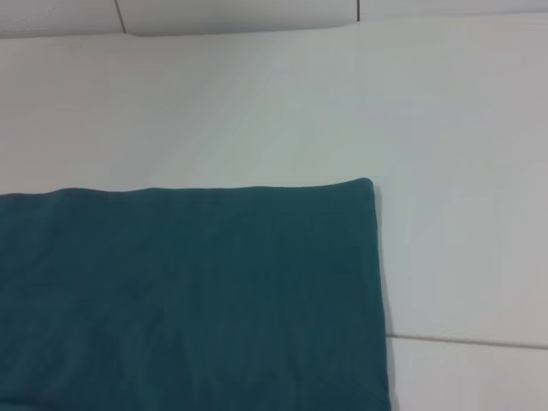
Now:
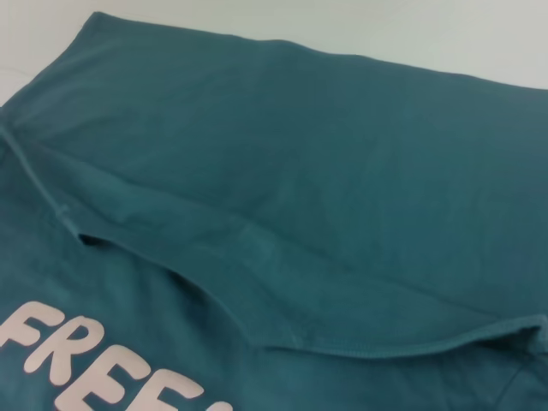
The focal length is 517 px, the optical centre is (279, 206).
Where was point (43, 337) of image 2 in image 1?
out of view
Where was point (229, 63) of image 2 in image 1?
[9, 224]
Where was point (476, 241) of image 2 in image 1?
[292, 361]
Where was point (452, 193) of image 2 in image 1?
[261, 313]
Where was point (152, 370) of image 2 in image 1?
out of view
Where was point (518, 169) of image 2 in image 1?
[322, 271]
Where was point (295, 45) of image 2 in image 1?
[84, 191]
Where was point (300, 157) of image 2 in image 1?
[92, 312]
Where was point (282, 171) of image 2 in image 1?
[71, 336]
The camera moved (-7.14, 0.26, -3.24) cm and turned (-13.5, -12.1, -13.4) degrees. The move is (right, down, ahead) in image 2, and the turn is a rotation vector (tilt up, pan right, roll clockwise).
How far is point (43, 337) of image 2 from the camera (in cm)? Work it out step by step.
Match in image 1: out of view, so can't triangulate
Estimated depth ≈ 33.8 cm
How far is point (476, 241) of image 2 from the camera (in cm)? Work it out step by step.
Match in image 1: (292, 361)
Lens distortion: small
Corrected for the turn = (292, 361) rotated by (13.5, 12.1, 13.4) degrees = (378, 249)
Shift in x = 378 - 476 = -98 px
Pixels from centre = 378 - 279 = 99 px
Depth = (focal length · move right - pixels from centre · move ahead) / shift = (517 · (-7.14) - 99 · (-3.24)) / (-98) = (-3691.38 - (-320.76)) / (-98) = -3370.62 / (-98) = 34.4 cm
